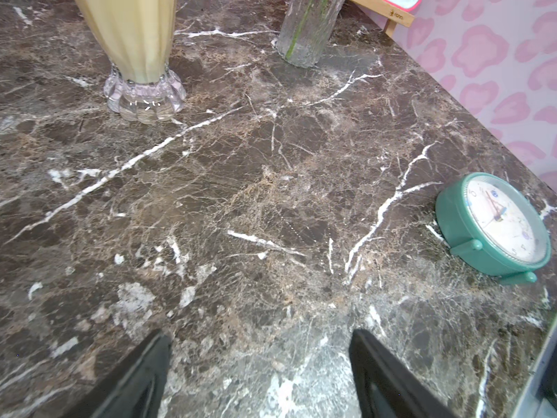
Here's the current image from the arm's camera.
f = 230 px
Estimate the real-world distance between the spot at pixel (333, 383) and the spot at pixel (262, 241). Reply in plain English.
distance from the spot at pixel (333, 383) to the spot at pixel (262, 241) is roughly 133 millimeters
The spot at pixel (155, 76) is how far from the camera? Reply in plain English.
The spot at pixel (155, 76) lies at roughly 245 millimeters from the camera.
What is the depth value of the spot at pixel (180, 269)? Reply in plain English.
The photo places the spot at pixel (180, 269) at a depth of 210 millimeters.
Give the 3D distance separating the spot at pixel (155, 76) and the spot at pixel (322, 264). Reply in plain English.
The segment joining the spot at pixel (155, 76) and the spot at pixel (322, 264) has a length of 265 millimeters.
